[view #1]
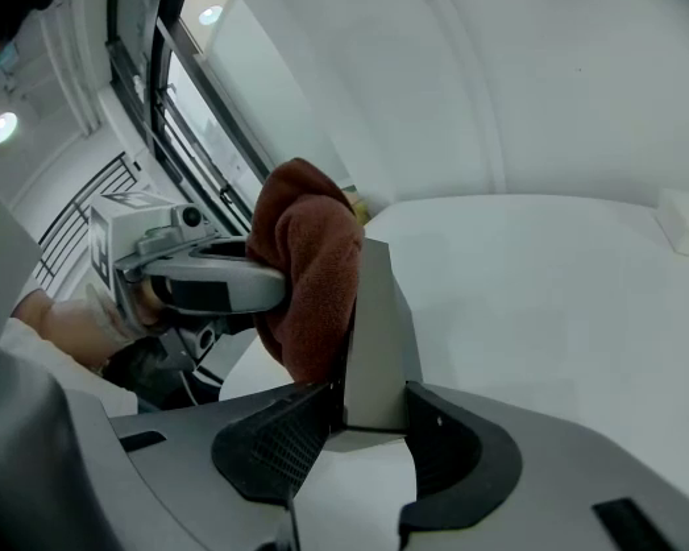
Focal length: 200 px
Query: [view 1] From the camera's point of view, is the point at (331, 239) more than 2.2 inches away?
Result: yes
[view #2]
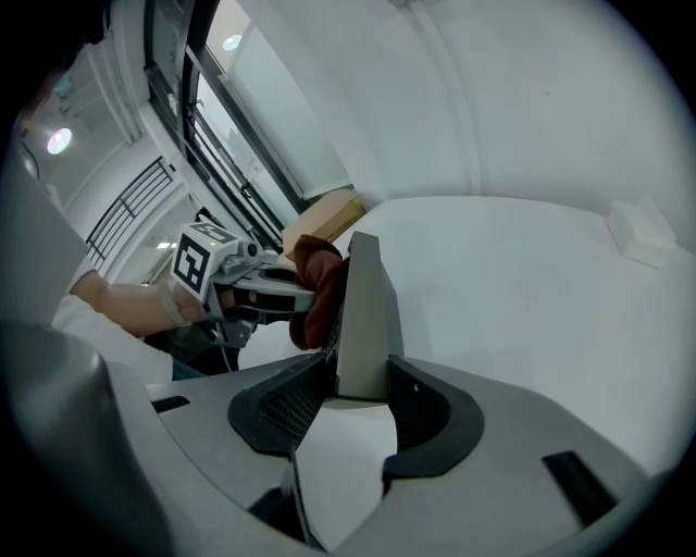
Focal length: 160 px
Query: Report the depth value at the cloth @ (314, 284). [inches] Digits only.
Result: 7.0
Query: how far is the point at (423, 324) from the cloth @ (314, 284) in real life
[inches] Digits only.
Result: 5.6
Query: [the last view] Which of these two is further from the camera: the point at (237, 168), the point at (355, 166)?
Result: point at (237, 168)
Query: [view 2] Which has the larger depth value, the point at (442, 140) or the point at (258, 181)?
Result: point at (258, 181)
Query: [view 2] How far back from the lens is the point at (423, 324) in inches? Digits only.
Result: 7.6
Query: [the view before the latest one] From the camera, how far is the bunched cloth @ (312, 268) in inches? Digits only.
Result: 3.7
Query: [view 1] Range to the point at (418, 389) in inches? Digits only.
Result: 3.2
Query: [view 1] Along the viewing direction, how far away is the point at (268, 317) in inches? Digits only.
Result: 4.7
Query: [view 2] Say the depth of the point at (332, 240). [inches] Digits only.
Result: 19.2
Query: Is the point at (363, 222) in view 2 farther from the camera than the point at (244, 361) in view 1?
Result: yes
